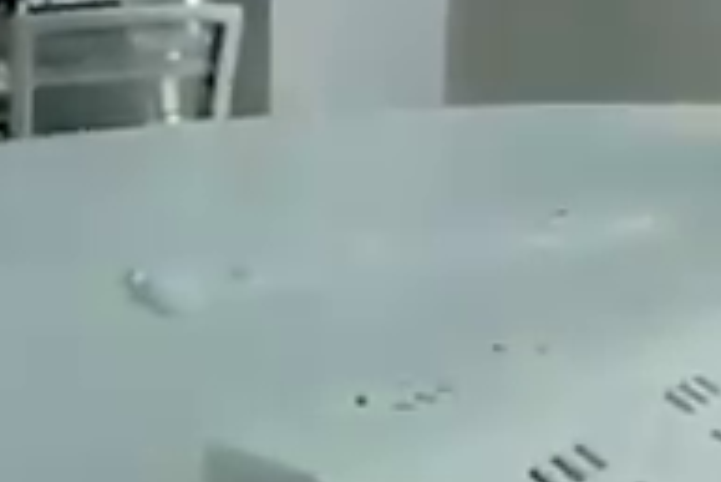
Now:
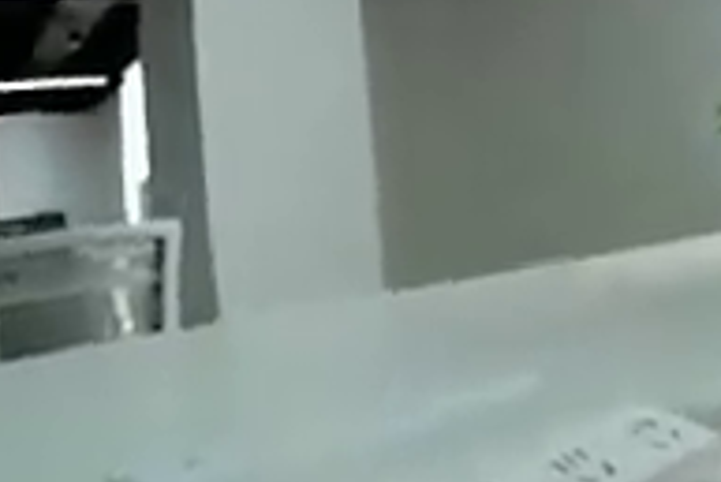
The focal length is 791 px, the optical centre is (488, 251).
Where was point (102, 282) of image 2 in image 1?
[152, 71]
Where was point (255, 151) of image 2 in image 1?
out of view
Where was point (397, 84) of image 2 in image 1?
out of view
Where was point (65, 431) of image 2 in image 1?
[83, 218]
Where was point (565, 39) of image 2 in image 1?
out of view
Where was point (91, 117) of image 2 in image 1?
out of view
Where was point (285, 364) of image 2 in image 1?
[353, 166]
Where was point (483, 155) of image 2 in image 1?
out of view
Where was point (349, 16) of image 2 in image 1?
out of view
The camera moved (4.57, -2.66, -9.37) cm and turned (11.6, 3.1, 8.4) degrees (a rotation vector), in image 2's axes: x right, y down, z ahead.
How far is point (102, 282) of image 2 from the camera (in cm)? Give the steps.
Match in image 1: (152, 71)
Lens distortion: too large to triangulate
Depth ~ 145.6 cm
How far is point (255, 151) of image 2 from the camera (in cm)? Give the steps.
Match in image 1: out of view, so can't triangulate
Depth ~ 280.3 cm
